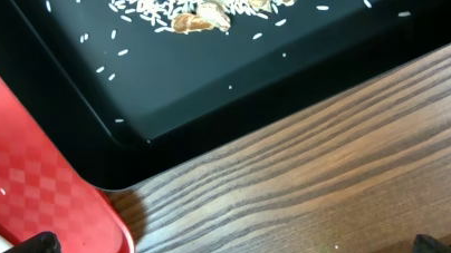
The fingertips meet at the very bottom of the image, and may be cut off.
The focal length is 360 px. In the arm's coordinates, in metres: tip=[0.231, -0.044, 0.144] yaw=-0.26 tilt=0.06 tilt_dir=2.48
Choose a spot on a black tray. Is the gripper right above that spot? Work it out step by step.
Black tray: at (207, 85)
Going straight down, the gripper lands at: (247, 79)
Offset right in the picture: about -0.027 m
Offset up in the picture: about -0.004 m
Picture right, in the arm's axes = (cos(yaw), sin(yaw)) = (cos(-0.26), sin(-0.26)) = (0.966, -0.257)
Picture up, in the arm's axes = (-sin(yaw), cos(yaw)) = (0.257, 0.966)
Move = offset right * picture right + offset up * picture up = -0.027 * (0.966, -0.257) + (-0.004) * (0.257, 0.966) = (-0.027, 0.003) m
Target = tip + move = (0.231, -0.044) + (-0.027, 0.003) = (0.204, -0.041) m
Distance to move = sqrt((-0.027)^2 + 0.003^2) = 0.027 m
Lined up (within 0.02 m)? 0.027 >= 0.02, so no
